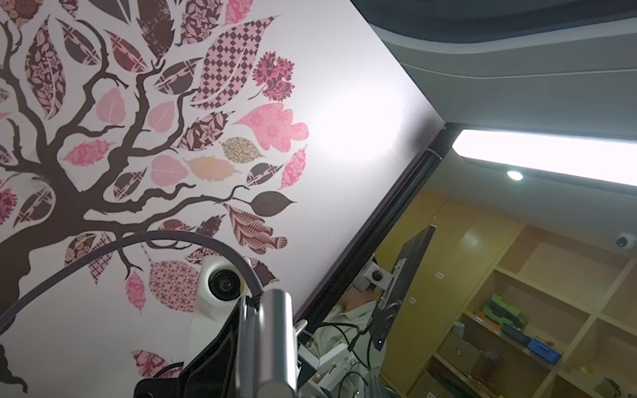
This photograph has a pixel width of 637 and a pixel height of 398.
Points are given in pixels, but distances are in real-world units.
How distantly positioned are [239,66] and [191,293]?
16.58 inches

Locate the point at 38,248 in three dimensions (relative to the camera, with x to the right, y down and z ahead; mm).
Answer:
(-487, 81, 600)

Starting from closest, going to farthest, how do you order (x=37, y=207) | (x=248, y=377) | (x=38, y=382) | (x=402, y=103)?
1. (x=248, y=377)
2. (x=37, y=207)
3. (x=38, y=382)
4. (x=402, y=103)

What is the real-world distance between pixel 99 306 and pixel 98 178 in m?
0.229

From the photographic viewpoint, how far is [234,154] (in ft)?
2.378

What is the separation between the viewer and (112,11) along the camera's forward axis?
587 mm

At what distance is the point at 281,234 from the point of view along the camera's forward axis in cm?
80.1

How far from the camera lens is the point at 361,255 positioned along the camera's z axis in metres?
0.861

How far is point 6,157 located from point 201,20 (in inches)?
15.26

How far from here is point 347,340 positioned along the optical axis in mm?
854

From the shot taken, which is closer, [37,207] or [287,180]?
[37,207]

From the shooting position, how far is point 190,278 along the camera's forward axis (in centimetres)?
73.3

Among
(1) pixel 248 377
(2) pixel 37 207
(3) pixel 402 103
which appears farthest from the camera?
(3) pixel 402 103

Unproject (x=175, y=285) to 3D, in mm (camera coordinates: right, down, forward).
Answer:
(-283, 159, 722)

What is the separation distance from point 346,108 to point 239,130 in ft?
0.751

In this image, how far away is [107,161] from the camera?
625 mm

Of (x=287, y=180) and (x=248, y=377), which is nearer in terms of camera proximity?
(x=248, y=377)

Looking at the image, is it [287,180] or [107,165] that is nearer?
[107,165]

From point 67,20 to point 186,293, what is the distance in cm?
49.2

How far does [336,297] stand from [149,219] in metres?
0.425

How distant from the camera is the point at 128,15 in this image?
0.599 meters

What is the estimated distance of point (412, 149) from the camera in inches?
35.30

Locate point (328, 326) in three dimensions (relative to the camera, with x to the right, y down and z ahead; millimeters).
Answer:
(16, 268, 874)
